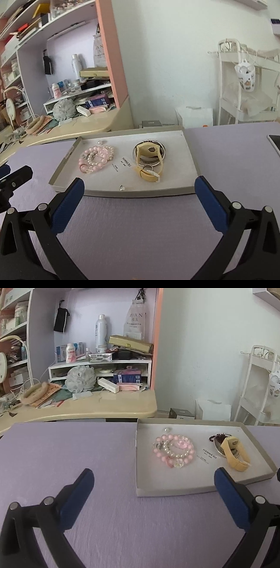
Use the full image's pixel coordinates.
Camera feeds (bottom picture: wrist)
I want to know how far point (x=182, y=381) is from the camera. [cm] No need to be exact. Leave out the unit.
81
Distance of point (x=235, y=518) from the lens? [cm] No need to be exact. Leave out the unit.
6
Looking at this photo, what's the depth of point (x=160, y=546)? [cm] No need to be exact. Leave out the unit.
14
